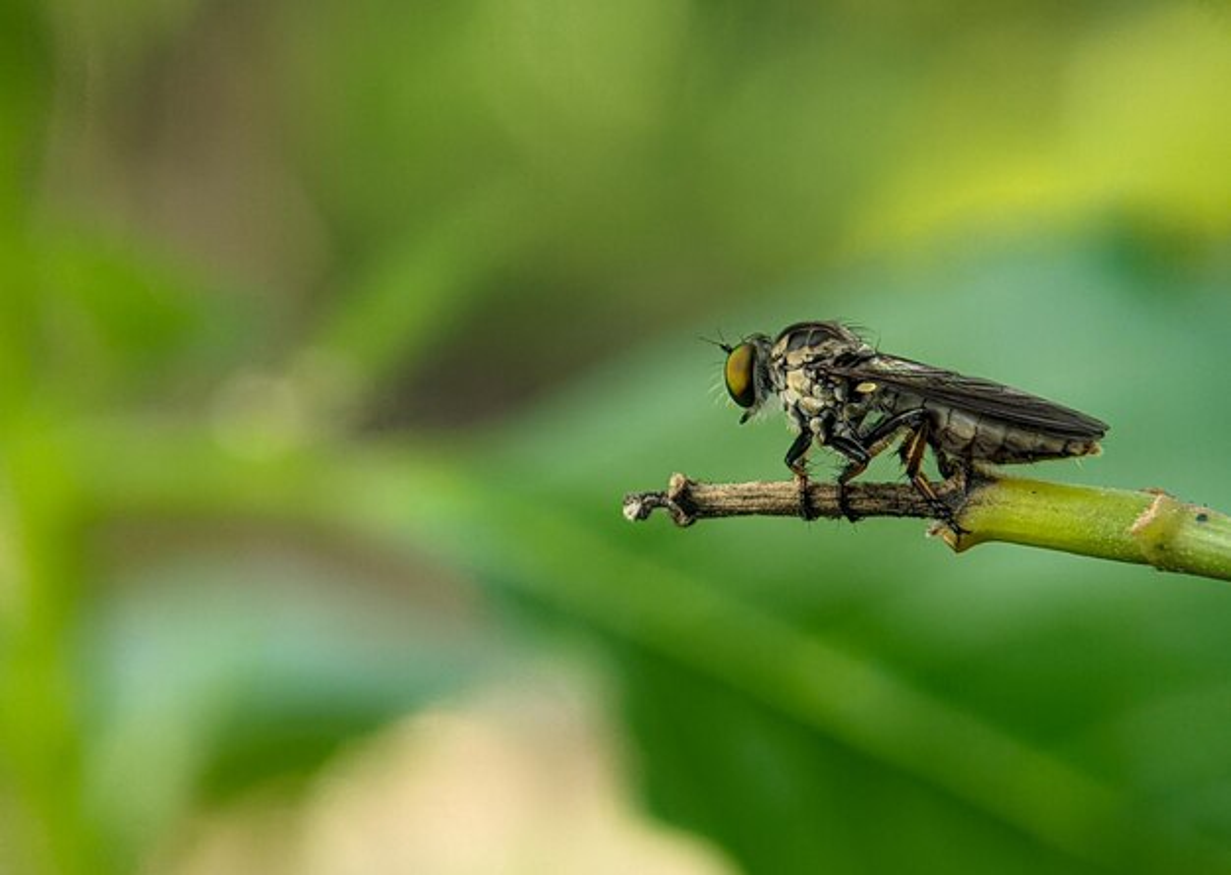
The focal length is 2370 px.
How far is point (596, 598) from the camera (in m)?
0.119
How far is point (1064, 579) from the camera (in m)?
0.105
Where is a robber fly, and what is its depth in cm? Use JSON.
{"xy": [893, 409], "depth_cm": 9.1}
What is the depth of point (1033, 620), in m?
0.105
